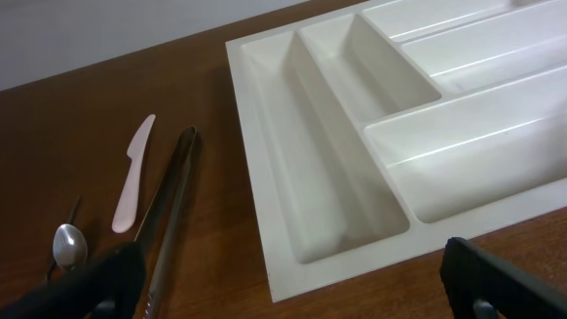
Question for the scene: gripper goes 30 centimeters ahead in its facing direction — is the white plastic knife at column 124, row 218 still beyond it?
nope
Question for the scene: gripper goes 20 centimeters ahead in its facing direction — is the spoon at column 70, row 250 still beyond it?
nope
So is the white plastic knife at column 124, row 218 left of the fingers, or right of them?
left
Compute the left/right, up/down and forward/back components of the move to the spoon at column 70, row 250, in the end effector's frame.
left by 7.3 inches / down by 4.7 inches / forward by 4.8 inches
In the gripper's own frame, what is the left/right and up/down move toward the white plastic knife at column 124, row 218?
left by 6.2 inches / down by 4.6 inches
